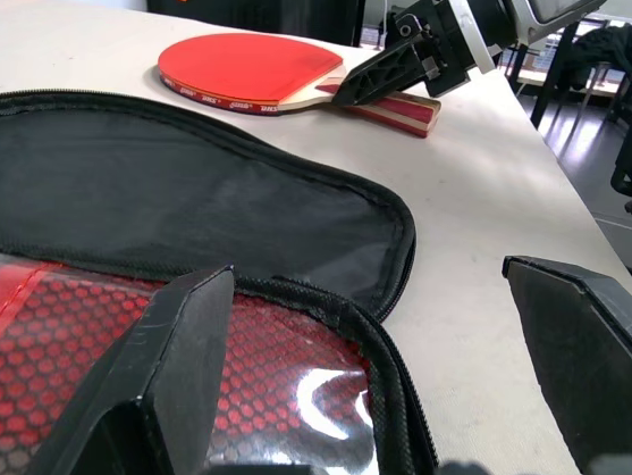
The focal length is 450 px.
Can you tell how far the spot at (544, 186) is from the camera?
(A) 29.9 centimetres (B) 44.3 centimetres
A
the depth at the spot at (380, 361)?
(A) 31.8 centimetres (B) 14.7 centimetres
B
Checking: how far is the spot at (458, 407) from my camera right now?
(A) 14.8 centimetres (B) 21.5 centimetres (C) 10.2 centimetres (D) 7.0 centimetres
A
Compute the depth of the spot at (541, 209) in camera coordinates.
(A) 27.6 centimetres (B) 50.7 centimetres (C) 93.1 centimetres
A
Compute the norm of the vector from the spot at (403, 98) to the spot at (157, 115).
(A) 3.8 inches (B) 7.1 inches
B
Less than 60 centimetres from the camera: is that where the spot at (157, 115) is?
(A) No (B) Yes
B
